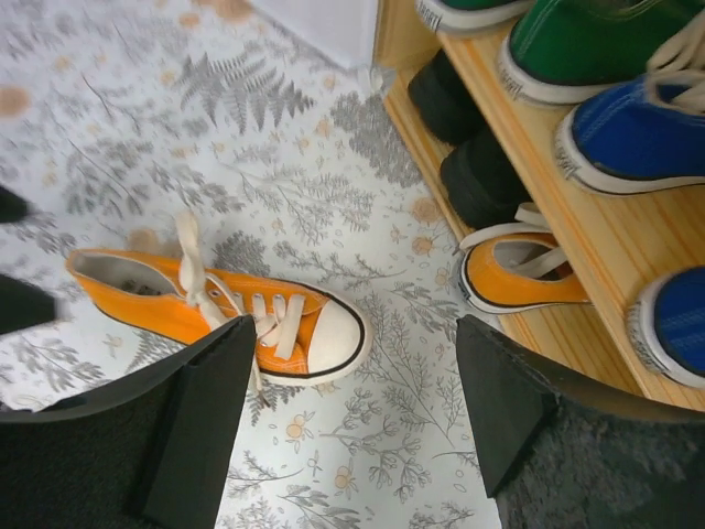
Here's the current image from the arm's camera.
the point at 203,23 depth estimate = 49 centimeters
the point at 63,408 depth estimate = 7 centimeters
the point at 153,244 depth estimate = 42 centimeters
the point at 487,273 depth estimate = 34 centimeters
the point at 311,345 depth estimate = 35 centimeters
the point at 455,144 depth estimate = 43 centimeters
